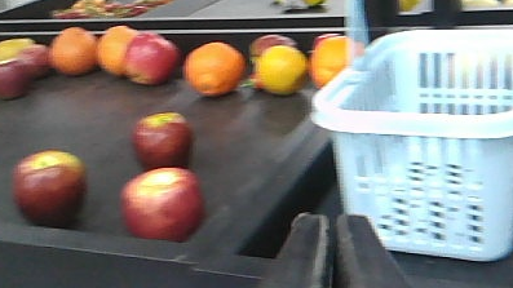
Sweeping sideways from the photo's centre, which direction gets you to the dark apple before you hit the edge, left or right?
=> left
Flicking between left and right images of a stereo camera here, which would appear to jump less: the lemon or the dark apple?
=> the lemon
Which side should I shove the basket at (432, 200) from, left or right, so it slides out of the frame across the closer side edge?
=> left
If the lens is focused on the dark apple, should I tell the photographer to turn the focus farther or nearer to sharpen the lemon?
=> farther
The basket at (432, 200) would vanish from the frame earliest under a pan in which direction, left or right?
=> left
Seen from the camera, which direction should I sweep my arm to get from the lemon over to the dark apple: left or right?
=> left
